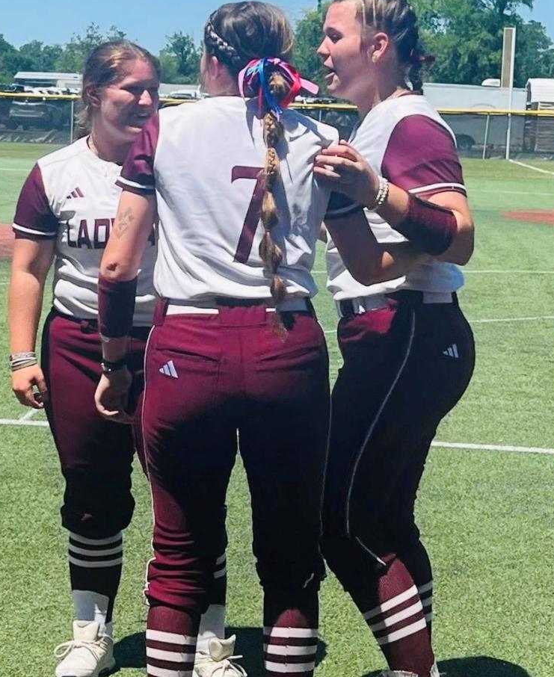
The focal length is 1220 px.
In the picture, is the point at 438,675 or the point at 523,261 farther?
the point at 523,261

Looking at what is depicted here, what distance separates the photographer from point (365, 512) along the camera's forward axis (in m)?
3.60

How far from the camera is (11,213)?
1959 centimetres

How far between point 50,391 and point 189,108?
142 centimetres

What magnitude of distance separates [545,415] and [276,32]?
5.13m

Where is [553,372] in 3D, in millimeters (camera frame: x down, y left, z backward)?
(257, -2087, -9196)

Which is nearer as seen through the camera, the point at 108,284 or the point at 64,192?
the point at 108,284

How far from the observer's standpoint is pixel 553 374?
9.12 metres

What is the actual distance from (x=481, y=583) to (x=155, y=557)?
212cm

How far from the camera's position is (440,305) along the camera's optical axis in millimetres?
3723

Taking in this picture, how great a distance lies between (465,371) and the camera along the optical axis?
3.77m

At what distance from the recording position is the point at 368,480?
359 cm

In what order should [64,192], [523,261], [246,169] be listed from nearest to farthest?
[246,169] < [64,192] < [523,261]

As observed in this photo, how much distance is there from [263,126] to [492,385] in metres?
5.78

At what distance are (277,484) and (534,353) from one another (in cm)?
694

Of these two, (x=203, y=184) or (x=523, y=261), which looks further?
(x=523, y=261)

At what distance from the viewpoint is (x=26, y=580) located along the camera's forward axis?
4.96 meters

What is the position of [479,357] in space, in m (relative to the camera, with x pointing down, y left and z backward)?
(0.15, -1.61, -9.70)

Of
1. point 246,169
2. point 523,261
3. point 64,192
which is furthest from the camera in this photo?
point 523,261

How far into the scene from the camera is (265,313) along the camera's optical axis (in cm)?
324

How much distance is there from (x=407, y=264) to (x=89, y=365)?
1.25 m

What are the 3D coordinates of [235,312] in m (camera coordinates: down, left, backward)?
(-0.07, 0.11, -3.23)

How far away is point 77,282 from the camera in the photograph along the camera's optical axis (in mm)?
4232
